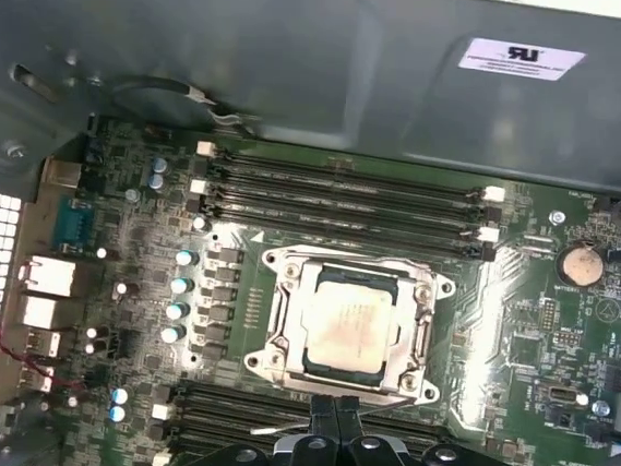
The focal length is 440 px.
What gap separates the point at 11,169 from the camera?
18.3 cm

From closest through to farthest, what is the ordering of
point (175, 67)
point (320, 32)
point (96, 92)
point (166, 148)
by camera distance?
point (320, 32), point (175, 67), point (96, 92), point (166, 148)

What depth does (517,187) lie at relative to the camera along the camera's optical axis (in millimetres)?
233

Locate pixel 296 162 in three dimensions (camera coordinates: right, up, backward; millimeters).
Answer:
(-8, 38, -237)

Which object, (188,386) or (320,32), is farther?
(188,386)

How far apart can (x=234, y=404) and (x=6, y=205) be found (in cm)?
14.5

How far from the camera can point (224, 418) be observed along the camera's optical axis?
0.733 ft

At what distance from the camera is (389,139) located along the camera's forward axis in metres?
0.21

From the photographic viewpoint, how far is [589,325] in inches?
8.84

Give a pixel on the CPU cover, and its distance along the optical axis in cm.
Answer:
[414, 335], 22.1 cm

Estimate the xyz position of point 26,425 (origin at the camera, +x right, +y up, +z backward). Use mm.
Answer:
(-147, -99, -217)

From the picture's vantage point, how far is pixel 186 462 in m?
0.21

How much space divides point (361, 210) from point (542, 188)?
9.8 cm

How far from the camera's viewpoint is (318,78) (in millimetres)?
164

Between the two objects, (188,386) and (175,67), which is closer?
(175,67)

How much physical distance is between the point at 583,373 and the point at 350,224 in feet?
0.47

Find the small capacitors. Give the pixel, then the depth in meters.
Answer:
(179, 285), 0.225 meters

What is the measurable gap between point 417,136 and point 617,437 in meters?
0.17

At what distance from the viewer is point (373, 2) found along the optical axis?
11.4 cm
